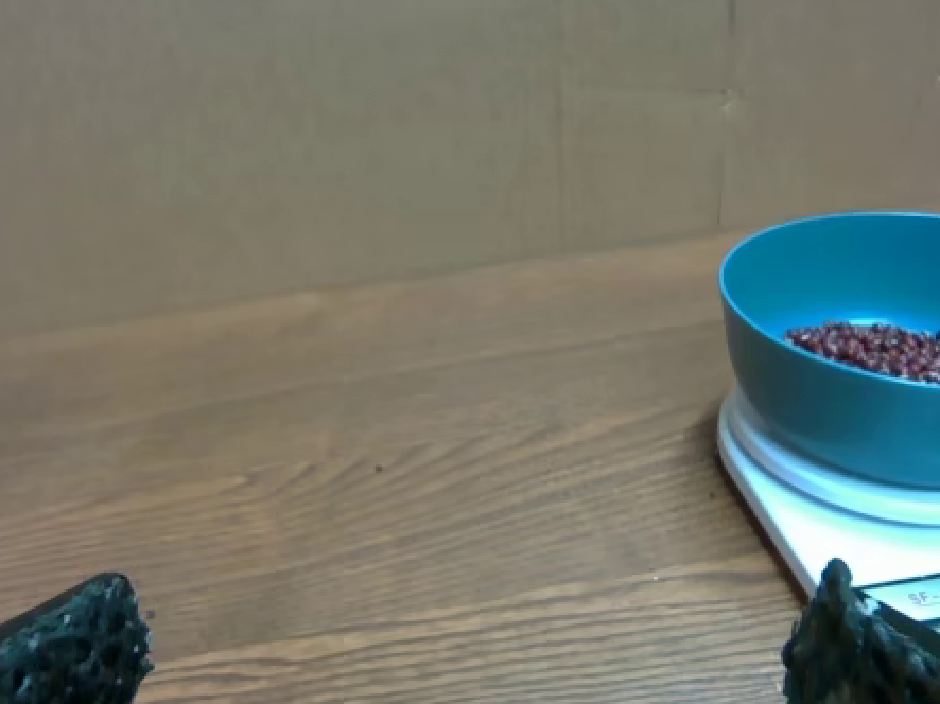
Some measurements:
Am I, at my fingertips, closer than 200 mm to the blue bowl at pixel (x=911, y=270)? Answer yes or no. no
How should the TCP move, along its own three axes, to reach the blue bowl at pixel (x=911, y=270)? 226 mm right / 38 mm down / 277 mm forward
